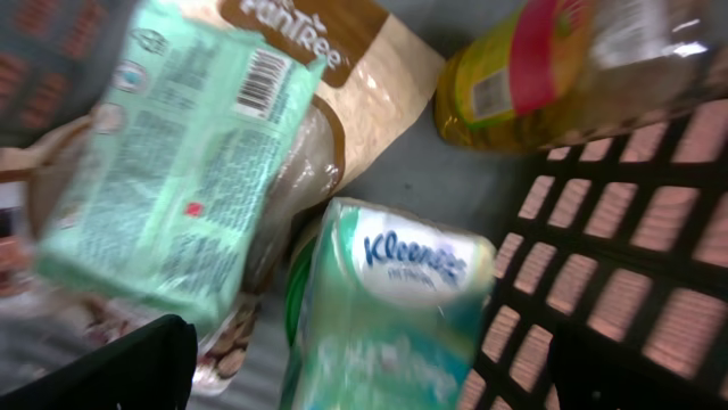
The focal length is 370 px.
If the camera had to dodge the pale green packet at (150, 231), which way should it dodge, right or left? Format: JSON
=> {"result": "right"}
Which half of a non-mirrored copy of this photo contains the pale green packet at (150, 231), right or left? Format: JSON
=> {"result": "left"}
